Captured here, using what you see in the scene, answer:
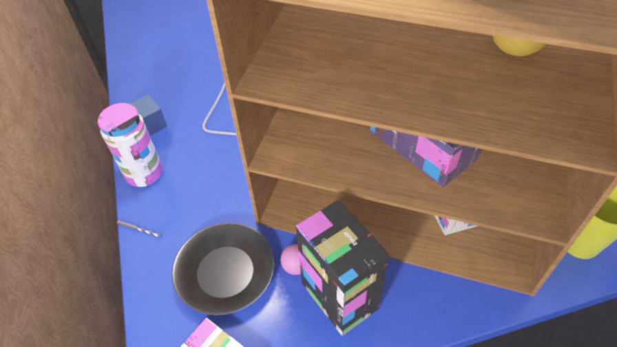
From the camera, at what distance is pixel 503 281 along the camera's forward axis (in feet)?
2.31

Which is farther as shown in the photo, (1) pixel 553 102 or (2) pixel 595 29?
(1) pixel 553 102

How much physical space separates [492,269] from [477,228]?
69 millimetres

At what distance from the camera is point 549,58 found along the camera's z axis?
0.58 m

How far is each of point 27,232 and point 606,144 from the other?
0.72 metres

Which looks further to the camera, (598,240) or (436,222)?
(436,222)

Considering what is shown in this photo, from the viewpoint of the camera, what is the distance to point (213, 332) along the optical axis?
65.2 cm

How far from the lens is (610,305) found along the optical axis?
1.57m

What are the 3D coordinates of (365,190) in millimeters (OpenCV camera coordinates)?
(73, 22, 643)

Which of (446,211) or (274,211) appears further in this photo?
(274,211)

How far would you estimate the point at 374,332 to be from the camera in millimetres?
671

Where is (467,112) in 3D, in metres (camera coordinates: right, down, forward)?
(0.169, -0.065, 0.535)

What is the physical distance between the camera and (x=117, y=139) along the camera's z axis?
0.74 meters

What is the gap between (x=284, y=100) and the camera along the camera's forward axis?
55.6 cm

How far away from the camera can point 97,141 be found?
3.975 feet

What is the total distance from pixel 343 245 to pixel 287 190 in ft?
0.83

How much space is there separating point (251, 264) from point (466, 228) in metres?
0.32
